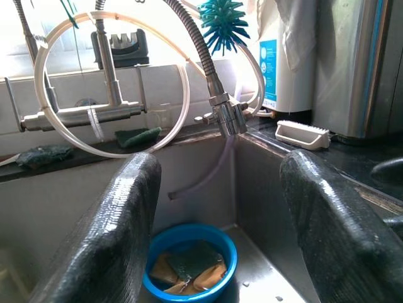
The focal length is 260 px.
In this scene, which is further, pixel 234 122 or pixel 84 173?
pixel 84 173

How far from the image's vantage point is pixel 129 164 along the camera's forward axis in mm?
85

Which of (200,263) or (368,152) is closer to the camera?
(368,152)

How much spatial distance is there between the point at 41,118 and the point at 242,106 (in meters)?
0.290

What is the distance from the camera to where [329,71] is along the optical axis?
0.349 metres

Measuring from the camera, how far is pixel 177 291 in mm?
382

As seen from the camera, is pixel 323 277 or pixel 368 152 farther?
pixel 368 152

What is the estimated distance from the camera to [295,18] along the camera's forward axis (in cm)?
35.1

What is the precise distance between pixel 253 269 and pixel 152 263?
172 millimetres

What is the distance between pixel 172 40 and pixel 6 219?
36.6cm

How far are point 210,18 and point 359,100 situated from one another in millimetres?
215

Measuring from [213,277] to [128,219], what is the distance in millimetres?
379

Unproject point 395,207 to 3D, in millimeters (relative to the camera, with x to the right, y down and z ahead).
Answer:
(169, 49, 218)

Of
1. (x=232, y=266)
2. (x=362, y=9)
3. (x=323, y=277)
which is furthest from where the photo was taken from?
(x=232, y=266)

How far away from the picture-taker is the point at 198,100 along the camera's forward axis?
47.8 centimetres

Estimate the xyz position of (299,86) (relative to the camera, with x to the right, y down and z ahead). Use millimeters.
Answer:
(150, -100, 390)

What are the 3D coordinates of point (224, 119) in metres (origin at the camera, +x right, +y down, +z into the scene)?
(0.025, -0.037, 0.293)

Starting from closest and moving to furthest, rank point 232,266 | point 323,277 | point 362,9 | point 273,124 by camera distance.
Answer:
point 323,277 < point 362,9 < point 232,266 < point 273,124

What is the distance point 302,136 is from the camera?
1.153ft

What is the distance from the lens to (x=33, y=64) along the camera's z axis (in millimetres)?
351

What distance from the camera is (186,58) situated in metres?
0.394

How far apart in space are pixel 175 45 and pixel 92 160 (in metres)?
0.219

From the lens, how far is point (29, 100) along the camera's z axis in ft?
1.233
